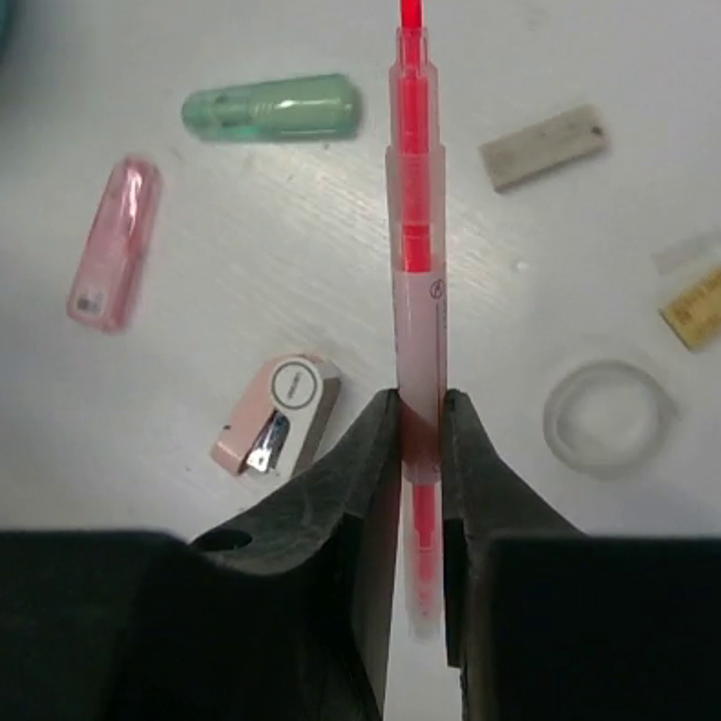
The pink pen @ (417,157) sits 13 cm from the camera.
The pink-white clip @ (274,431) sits 32 cm from the camera.
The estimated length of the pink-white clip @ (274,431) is 6 cm.
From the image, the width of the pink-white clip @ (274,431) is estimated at 4 cm.
